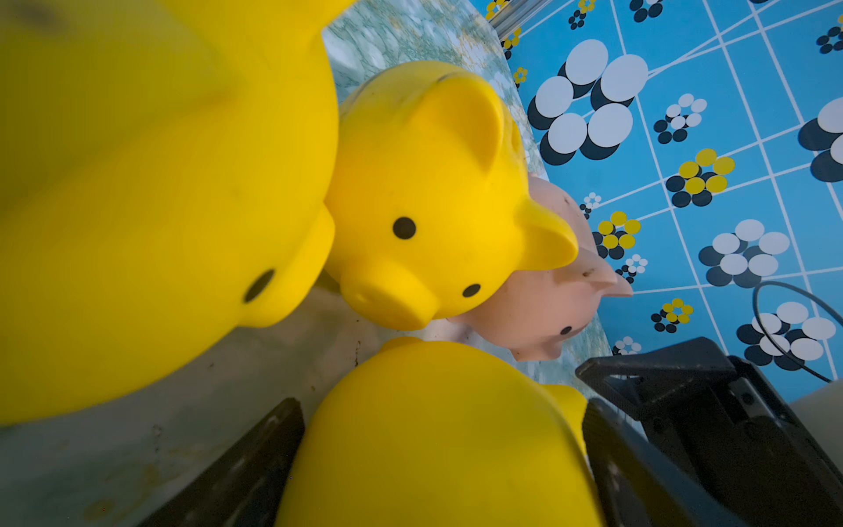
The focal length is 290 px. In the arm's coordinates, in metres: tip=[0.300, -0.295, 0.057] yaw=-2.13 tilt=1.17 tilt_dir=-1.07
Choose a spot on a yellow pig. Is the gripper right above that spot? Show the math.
Yellow pig: pixel (168, 134)
Spot straight below the gripper: (435, 415)
Error right in the picture ≈ -0.084 m
Error up in the picture ≈ 0.036 m
Picture right, in the arm's axes = (cos(yaw), sin(yaw)) = (cos(-2.13), sin(-2.13)) = (-0.531, -0.848)
Picture up, in the arm's axes = (-sin(yaw), cos(yaw)) = (0.848, -0.531)
Move = error right × picture right + error up × picture up = -0.084 × (-0.531, -0.848) + 0.036 × (0.848, -0.531) = (0.075, 0.052) m
New position = tip + move = (0.300, -0.295) + (0.075, 0.052) = (0.375, -0.243) m
Distance to move = √(0.075² + 0.052²) = 0.091 m
Lined up (within 0.02 m)? 0.091 ≥ 0.02, so no
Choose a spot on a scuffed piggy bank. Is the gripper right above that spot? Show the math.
Scuffed piggy bank: pixel (440, 220)
Spot straight below the gripper: (435, 415)
Error right in the picture ≈ -0.016 m
Error up in the picture ≈ 0.055 m
Picture right, in the arm's axes = (cos(yaw), sin(yaw)) = (cos(-2.13), sin(-2.13)) = (-0.531, -0.848)
Picture up, in the arm's axes = (-sin(yaw), cos(yaw)) = (0.848, -0.531)
Move = error right × picture right + error up × picture up = -0.016 × (-0.531, -0.848) + 0.055 × (0.848, -0.531) = (0.055, -0.016) m
New position = tip + move = (0.300, -0.295) + (0.055, -0.016) = (0.355, -0.311) m
Distance to move = √(0.055² + (-0.016)²) = 0.057 m
Lined up (within 0.02 m)? 0.057 ≥ 0.02, so no
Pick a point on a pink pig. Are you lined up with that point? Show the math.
Pink pig: pixel (542, 306)
Spot straight below the gripper: (435, 415)
Error right in the picture ≈ 0.080 m
Error up in the picture ≈ 0.049 m
Picture right, in the arm's axes = (cos(yaw), sin(yaw)) = (cos(-2.13), sin(-2.13)) = (-0.531, -0.848)
Picture up, in the arm's axes = (-sin(yaw), cos(yaw)) = (0.848, -0.531)
Move = error right × picture right + error up × picture up = 0.080 × (-0.531, -0.848) + 0.049 × (0.848, -0.531) = (-0.001, -0.094) m
New position = tip + move = (0.300, -0.295) + (-0.001, -0.094) = (0.299, -0.389) m
Distance to move = √((-0.001)² + (-0.094)²) = 0.094 m
Lined up (within 0.02 m)? 0.094 ≥ 0.02, so no
